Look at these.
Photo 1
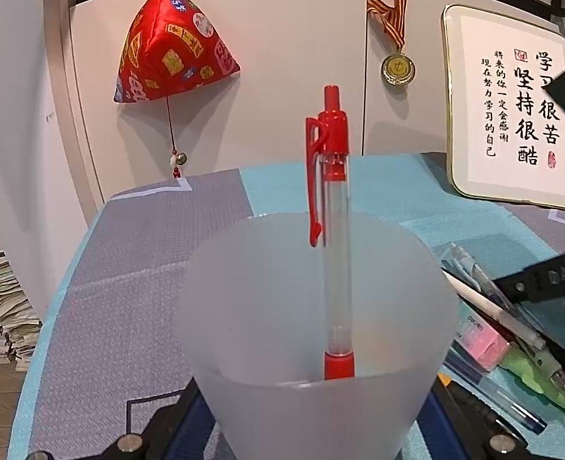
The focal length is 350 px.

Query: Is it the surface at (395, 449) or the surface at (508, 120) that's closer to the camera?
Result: The surface at (395, 449).
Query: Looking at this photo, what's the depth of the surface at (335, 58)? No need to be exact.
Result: 57 centimeters.
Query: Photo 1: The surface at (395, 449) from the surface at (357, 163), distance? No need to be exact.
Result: 37 centimeters.
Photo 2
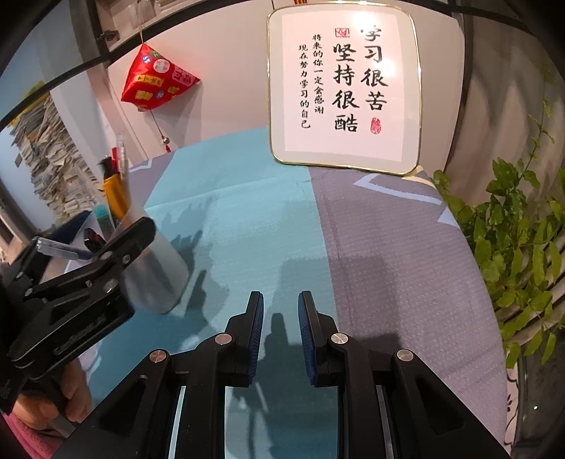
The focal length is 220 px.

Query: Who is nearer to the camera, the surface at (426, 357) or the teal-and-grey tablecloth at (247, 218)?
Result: The surface at (426, 357).
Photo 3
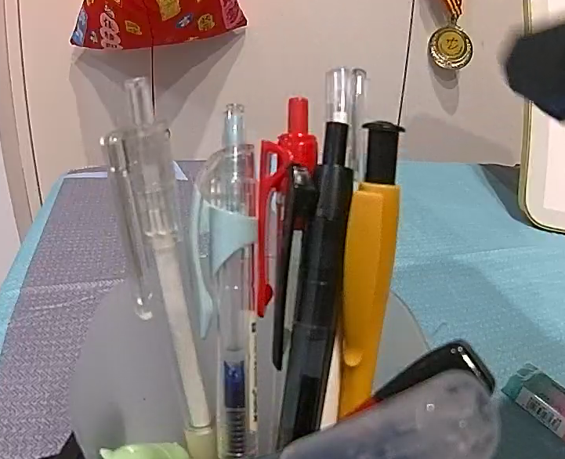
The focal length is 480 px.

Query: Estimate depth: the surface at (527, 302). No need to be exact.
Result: 27 centimeters.
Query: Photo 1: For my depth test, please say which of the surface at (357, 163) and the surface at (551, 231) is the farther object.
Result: The surface at (357, 163).
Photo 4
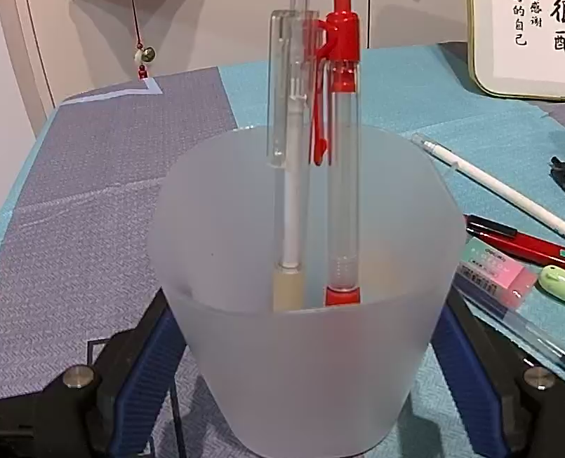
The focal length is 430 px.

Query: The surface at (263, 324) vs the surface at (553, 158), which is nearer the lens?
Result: The surface at (263, 324).
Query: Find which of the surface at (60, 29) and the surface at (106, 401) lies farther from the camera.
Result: The surface at (60, 29).
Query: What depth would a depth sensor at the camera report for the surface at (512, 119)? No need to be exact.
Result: 30 centimeters.
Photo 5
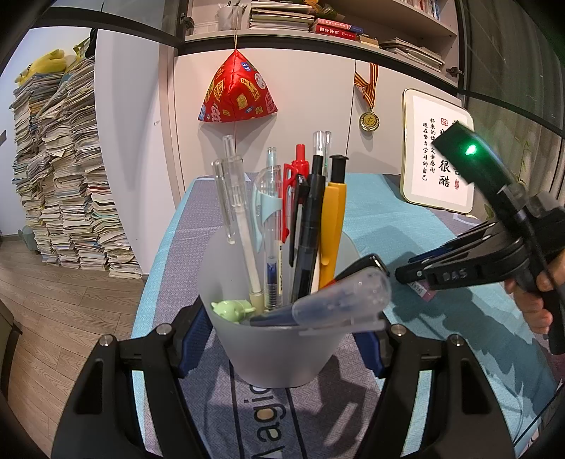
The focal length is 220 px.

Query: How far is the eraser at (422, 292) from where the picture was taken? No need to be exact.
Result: 18 centimeters.
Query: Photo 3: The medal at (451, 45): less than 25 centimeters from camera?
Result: No.
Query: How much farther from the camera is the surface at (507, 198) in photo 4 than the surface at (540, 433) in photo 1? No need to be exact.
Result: 12 centimeters.
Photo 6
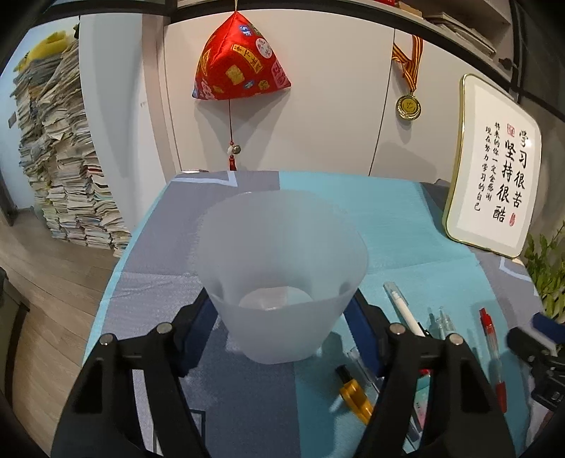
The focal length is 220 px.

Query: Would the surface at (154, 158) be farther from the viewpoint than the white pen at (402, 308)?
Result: Yes.
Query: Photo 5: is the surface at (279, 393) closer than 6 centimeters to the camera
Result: No.
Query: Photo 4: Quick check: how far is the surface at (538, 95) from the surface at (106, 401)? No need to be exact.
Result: 40 centimeters.
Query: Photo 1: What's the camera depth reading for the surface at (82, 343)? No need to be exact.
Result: 19 centimeters.
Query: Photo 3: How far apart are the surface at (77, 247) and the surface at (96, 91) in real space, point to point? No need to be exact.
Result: 37 centimeters.
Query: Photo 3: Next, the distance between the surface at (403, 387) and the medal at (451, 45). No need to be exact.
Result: 66 centimeters.
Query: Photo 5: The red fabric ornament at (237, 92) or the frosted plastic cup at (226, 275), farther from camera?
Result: The red fabric ornament.
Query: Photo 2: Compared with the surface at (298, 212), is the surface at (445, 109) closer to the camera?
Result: No.
